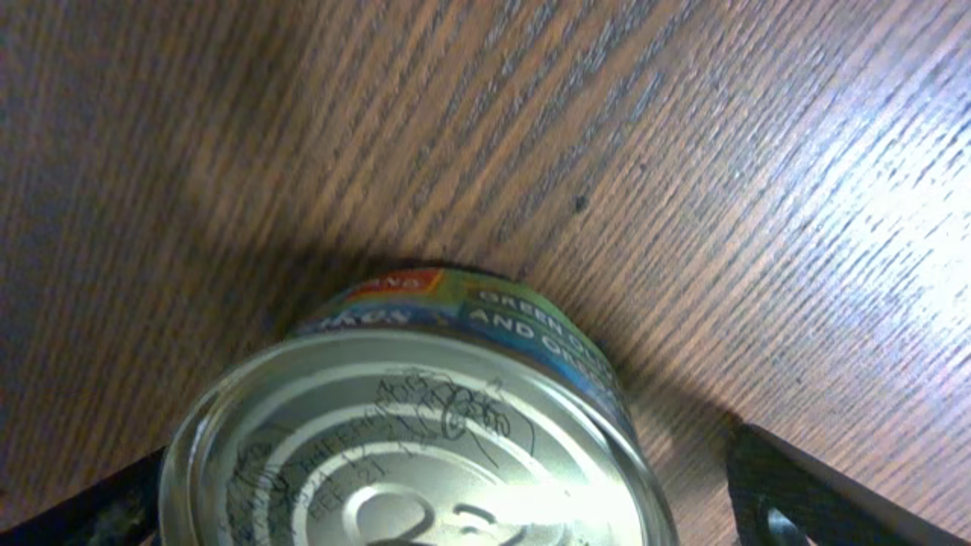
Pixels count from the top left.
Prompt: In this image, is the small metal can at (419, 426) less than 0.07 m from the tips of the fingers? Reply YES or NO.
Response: YES.

